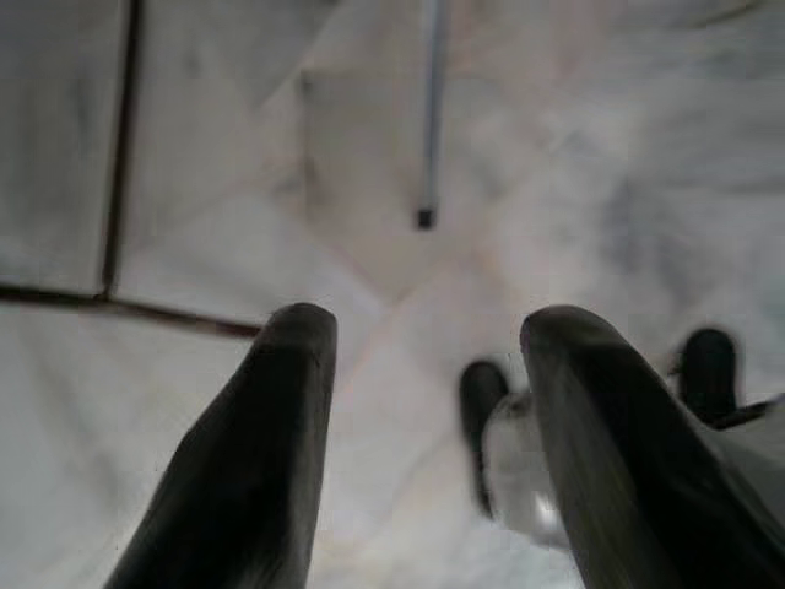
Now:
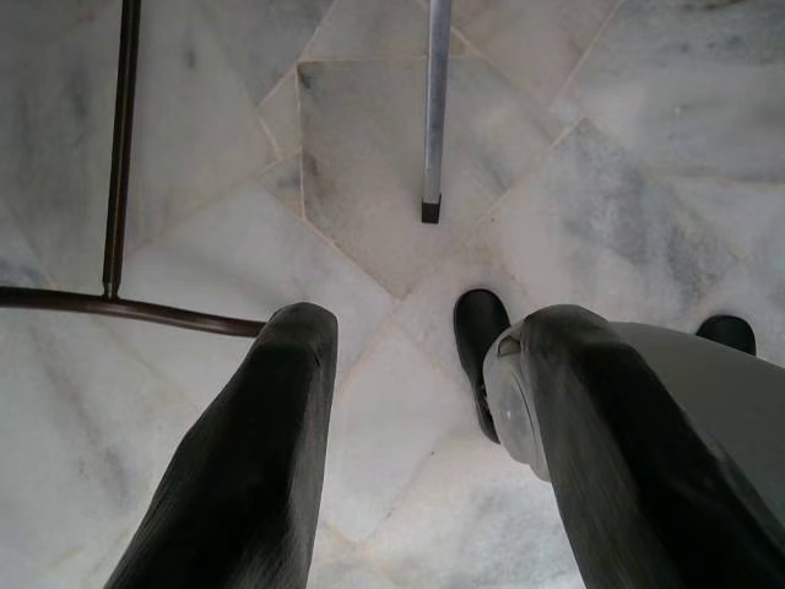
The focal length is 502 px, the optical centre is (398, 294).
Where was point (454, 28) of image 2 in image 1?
[450, 44]
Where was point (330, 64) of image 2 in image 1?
[329, 73]
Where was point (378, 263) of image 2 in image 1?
[373, 268]
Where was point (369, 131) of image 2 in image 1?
[366, 139]
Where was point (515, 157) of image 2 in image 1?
[509, 166]
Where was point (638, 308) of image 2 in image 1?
[630, 316]
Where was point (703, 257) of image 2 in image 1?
[693, 266]
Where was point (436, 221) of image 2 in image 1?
[431, 227]
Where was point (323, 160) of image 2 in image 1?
[320, 166]
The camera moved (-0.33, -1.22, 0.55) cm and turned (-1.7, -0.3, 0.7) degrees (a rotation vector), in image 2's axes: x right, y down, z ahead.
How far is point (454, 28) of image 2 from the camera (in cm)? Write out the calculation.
Same point in image 1: (450, 44)
Lens distortion: small
With the camera's turn undone = (450, 44) rotated by (1.7, 0.3, -0.7) degrees = (450, 24)
Disparity in x = 450 - 454 = -4 px, too small to triangulate
Depth by eye ≈ 63.4 cm
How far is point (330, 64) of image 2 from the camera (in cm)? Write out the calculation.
Same point in image 1: (329, 73)
Lens distortion: small
With the camera's turn undone = (329, 73) rotated by (1.7, 0.3, -0.7) degrees = (328, 56)
Disparity in y = 56 - 64 = -8 px, too small to triangulate
Depth by eye ≈ 64.4 cm
